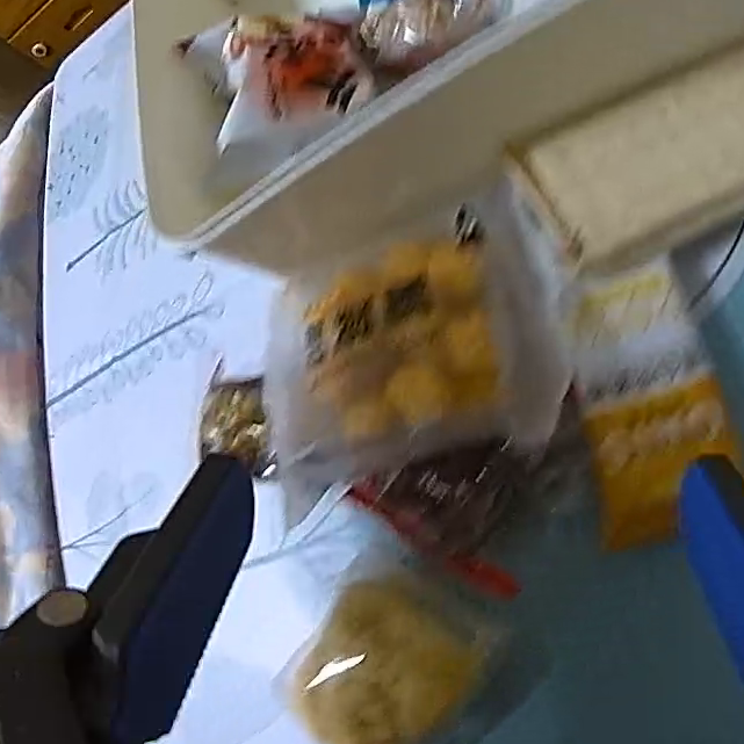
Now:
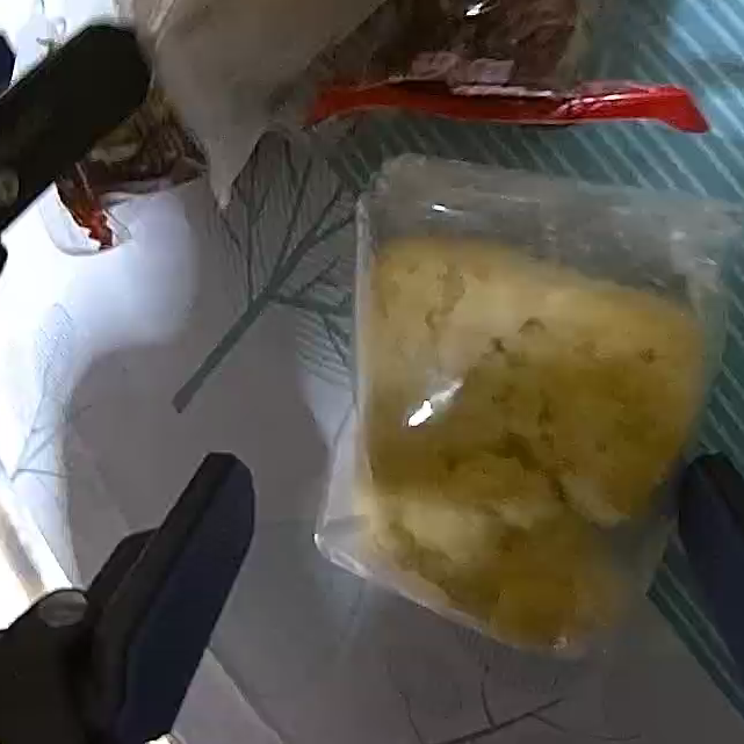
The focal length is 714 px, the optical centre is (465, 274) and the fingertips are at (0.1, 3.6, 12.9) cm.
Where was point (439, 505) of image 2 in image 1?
[331, 698]
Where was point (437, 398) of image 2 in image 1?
[350, 659]
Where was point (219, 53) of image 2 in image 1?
[306, 469]
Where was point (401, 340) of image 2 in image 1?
[343, 628]
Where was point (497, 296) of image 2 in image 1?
[394, 623]
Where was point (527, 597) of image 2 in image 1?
out of view
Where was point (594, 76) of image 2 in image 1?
[478, 551]
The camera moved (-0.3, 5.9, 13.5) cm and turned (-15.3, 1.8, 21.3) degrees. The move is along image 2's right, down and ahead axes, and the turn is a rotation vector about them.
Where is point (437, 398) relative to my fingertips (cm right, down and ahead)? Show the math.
In image 1: (350, 659)
Lens distortion: too large to triangulate
Depth: about 12.0 cm
Right of the camera = (x - centre x) * depth / focal length = (437 - 465) * 12.0 / 714 = -0.5 cm
Down from the camera = (y - centre y) * depth / focal length = (398 - 274) * 12.0 / 714 = 2.1 cm
From the fingertips = (right, down, depth) - fingertips = (-0.5, 2.1, 12.0) - (0.1, 3.6, 12.9) = (-0.6, -1.5, -0.9) cm
Between the fingers? maybe
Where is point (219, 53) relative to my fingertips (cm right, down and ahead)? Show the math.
In image 1: (306, 469)
Lens distortion: too large to triangulate
Depth: about 11.7 cm
Right of the camera: about -4.4 cm
Down from the camera: about -3.9 cm
From the fingertips = (right, down, depth) - fingertips = (-4.4, -3.9, 11.7) - (0.1, 3.6, 12.9) = (-4.5, -7.5, -1.2) cm
Between the fingers? no
